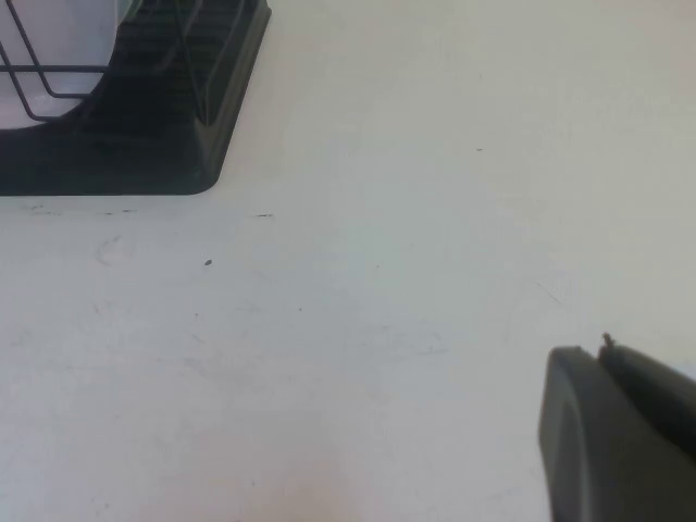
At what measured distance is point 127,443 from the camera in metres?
0.260

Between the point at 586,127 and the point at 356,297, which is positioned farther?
the point at 586,127

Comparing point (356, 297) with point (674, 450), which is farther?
point (356, 297)

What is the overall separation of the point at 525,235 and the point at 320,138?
0.517 feet

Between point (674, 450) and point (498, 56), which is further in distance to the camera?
point (498, 56)

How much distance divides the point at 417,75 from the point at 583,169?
0.163m

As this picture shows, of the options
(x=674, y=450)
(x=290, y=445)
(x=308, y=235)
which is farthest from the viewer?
(x=308, y=235)

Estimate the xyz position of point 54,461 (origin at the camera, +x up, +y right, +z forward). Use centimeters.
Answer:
(-7.5, -11.0, 25.6)

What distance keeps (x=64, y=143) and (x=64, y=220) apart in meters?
0.045

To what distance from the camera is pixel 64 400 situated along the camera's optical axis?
0.278 m

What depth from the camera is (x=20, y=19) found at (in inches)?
15.28

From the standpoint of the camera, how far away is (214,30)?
475mm

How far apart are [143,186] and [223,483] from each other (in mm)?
207

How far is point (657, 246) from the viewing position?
33.7 cm

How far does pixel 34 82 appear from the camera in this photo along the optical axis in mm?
396

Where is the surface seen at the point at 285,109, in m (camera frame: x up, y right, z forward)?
(0.114, -0.038, 0.470)

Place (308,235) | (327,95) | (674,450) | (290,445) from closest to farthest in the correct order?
(674,450) < (290,445) < (308,235) < (327,95)

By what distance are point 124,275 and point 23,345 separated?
5.8cm

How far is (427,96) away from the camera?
0.475 m

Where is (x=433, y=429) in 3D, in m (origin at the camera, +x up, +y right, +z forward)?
(-0.063, 0.037, 0.259)

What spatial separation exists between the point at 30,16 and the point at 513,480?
14.38 inches

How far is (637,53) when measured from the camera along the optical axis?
1.685ft

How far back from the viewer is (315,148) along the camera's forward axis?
0.427 m
